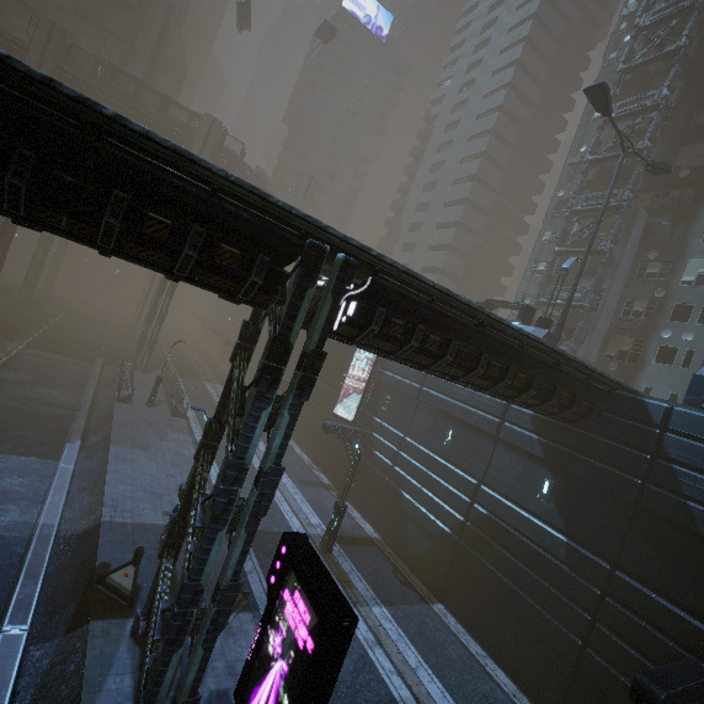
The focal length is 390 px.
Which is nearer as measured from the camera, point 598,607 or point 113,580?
point 113,580

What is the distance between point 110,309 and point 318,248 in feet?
269

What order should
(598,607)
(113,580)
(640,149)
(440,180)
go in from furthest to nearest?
(440,180) → (640,149) → (598,607) → (113,580)

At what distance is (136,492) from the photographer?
60.9 ft

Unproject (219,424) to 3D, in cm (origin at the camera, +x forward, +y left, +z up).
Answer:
(1133, 383, -206)

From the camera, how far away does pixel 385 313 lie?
1047 cm

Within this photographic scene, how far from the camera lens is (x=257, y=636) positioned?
7.73 m

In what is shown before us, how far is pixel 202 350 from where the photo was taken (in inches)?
2694

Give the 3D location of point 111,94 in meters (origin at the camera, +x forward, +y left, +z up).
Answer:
(43.16, 27.30, 29.26)

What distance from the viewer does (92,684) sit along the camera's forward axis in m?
9.84

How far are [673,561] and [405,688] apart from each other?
31.5ft

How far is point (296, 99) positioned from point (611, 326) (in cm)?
6930

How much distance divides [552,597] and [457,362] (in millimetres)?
10636

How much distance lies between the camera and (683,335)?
26.3 m

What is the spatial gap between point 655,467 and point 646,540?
97.2 inches

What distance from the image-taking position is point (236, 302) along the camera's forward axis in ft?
28.4

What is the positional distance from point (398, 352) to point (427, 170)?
53.6 m

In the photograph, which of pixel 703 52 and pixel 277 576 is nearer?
pixel 277 576

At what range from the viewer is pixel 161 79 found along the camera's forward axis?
67110 mm

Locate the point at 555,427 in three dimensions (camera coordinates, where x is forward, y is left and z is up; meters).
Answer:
(16.96, -8.59, -3.17)

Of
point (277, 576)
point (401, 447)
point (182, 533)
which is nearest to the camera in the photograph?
point (277, 576)

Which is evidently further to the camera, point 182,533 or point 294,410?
point 182,533

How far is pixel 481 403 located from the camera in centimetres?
2032
